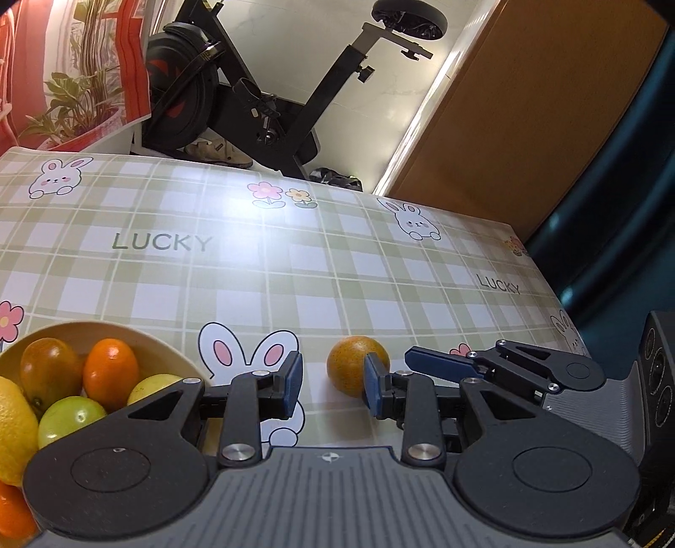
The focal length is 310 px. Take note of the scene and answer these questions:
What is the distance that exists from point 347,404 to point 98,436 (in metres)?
0.180

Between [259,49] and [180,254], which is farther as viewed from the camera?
[259,49]

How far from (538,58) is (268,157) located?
83.3 centimetres

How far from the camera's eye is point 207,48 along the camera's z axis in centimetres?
70.7

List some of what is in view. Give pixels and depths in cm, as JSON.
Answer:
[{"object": "counter", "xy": [295, 270], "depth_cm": 27.8}, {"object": "loose orange", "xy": [353, 365], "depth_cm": 19.7}, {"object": "plate", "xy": [127, 335], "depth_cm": 15.9}]

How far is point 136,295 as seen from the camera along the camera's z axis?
0.204 metres

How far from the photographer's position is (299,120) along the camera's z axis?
0.846m

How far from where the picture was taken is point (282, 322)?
23.8 centimetres

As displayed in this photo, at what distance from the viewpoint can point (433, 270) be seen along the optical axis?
0.352 metres

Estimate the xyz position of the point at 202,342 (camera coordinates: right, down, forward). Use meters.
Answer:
(-0.089, 0.040, 0.203)

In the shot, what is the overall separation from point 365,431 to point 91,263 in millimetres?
251

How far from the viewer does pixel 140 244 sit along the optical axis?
23.3cm

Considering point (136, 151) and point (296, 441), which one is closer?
point (296, 441)

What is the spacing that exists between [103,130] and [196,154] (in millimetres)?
427

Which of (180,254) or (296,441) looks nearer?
(296,441)

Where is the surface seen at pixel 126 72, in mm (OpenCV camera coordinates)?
(-635, -662, 653)

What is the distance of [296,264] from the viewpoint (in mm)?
284

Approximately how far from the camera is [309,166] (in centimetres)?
115.1
